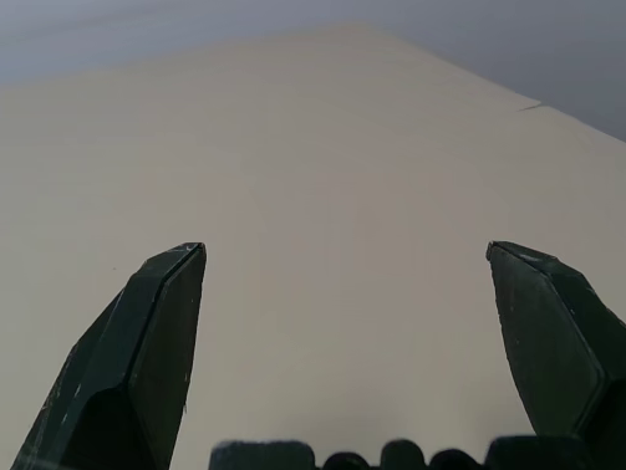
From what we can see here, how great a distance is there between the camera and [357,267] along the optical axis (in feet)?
0.93

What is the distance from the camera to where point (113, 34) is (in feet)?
2.13

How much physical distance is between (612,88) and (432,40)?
0.42 meters

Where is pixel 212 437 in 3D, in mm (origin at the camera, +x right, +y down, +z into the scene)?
(-42, 84, 202)

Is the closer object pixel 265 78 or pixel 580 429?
pixel 580 429

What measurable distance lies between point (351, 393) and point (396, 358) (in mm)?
28

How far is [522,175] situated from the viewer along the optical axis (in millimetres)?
353

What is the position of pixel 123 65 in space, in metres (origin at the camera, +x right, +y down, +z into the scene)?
(-0.268, -0.241, 0.686)

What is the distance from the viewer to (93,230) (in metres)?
0.36

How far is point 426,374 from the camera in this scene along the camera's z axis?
21.4 cm

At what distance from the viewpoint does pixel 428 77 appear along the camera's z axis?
55.7 centimetres

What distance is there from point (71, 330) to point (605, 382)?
0.27 meters

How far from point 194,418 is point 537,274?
0.16 metres

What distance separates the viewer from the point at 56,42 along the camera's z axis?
63.7 cm

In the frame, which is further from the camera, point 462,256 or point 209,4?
point 209,4

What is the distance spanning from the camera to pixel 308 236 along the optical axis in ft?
1.05

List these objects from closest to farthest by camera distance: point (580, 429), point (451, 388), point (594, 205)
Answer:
1. point (580, 429)
2. point (451, 388)
3. point (594, 205)

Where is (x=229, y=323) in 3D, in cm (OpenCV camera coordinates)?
(-4.4, 4.7, 25.8)

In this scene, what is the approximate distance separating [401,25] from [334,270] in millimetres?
593

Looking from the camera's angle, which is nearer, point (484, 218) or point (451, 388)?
point (451, 388)

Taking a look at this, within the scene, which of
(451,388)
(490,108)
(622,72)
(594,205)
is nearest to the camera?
(451,388)

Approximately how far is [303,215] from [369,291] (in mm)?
97

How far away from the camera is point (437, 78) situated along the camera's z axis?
55.1cm
